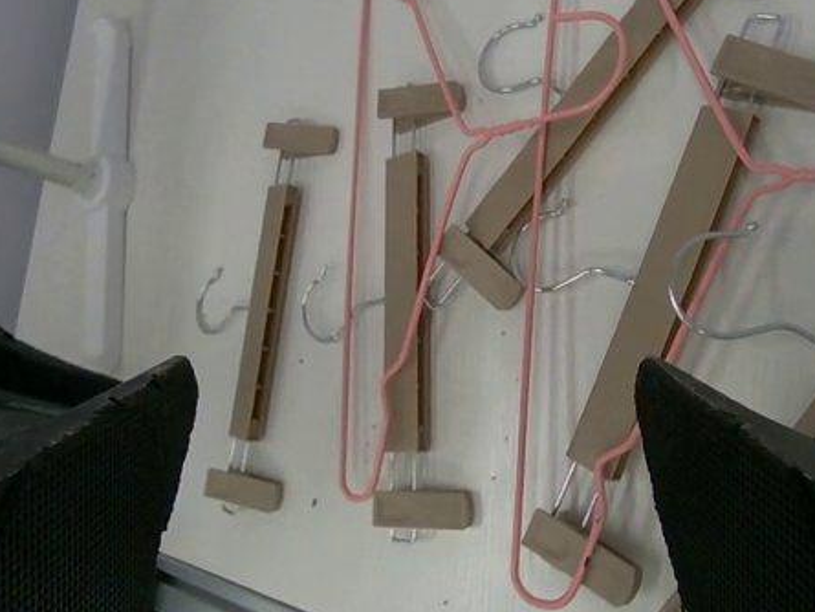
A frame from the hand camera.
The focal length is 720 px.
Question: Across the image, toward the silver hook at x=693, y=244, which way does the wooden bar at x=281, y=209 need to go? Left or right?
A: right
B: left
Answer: A

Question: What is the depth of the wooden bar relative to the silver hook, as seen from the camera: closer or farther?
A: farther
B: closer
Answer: A

